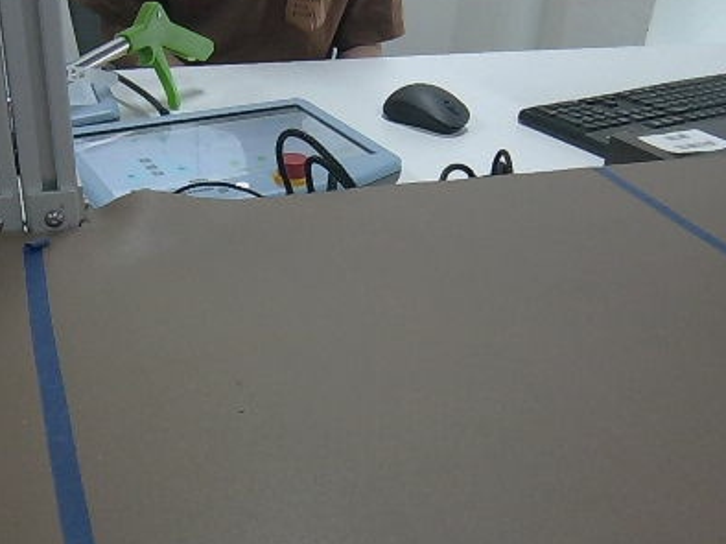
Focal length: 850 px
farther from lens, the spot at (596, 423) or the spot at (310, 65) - The spot at (310, 65)
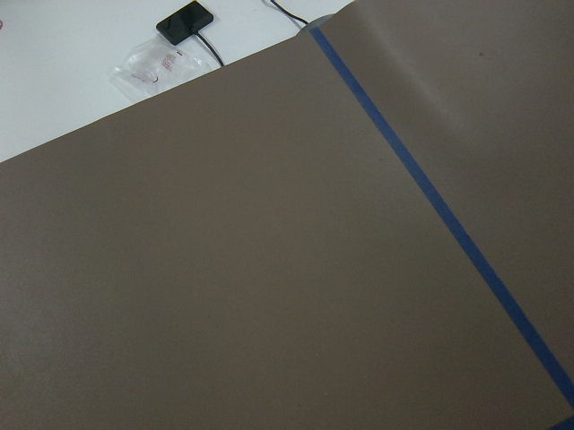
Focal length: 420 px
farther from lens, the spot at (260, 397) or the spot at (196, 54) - The spot at (196, 54)
